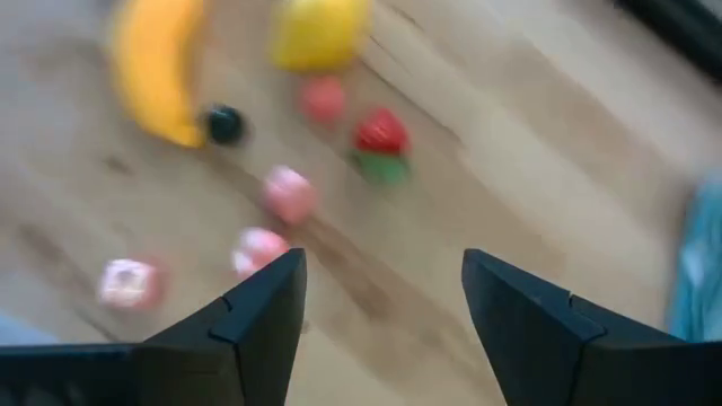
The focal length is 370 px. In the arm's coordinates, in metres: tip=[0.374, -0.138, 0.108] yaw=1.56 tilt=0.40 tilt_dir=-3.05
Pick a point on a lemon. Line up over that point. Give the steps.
Lemon: at (319, 29)
Going straight down, the gripper lands at: (385, 239)
Error right in the picture ≈ -0.036 m
Error up in the picture ≈ 0.112 m
Picture right, in the arm's axes = (cos(yaw), sin(yaw)) = (cos(1.56), sin(1.56)) = (0.011, 1.000)
Picture up, in the arm's axes = (-sin(yaw), cos(yaw)) = (-1.000, 0.011)
Move = error right × picture right + error up × picture up = -0.036 × (0.011, 1.000) + 0.112 × (-1.000, 0.011) = (-0.112, -0.035) m
New position = tip + move = (0.374, -0.138) + (-0.112, -0.035) = (0.262, -0.173) m
Distance to move = √((-0.112)² + (-0.035)²) = 0.117 m
Lined up before the move (within 0.02 m)? 0.117 ≥ 0.02, so no
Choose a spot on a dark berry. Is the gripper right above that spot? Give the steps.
Dark berry: at (223, 124)
Going straight down, the gripper lands at: (385, 239)
Error right in the picture ≈ -0.092 m
Error up in the picture ≈ 0.064 m
Picture right, in the arm's axes = (cos(yaw), sin(yaw)) = (cos(1.56), sin(1.56)) = (0.011, 1.000)
Picture up, in the arm's axes = (-sin(yaw), cos(yaw)) = (-1.000, 0.011)
Move = error right × picture right + error up × picture up = -0.092 × (0.011, 1.000) + 0.064 × (-1.000, 0.011) = (-0.065, -0.091) m
New position = tip + move = (0.374, -0.138) + (-0.065, -0.091) = (0.309, -0.229) m
Distance to move = √((-0.065)² + (-0.091)²) = 0.112 m
Lined up (within 0.02 m)? 0.112 ≥ 0.02, so no
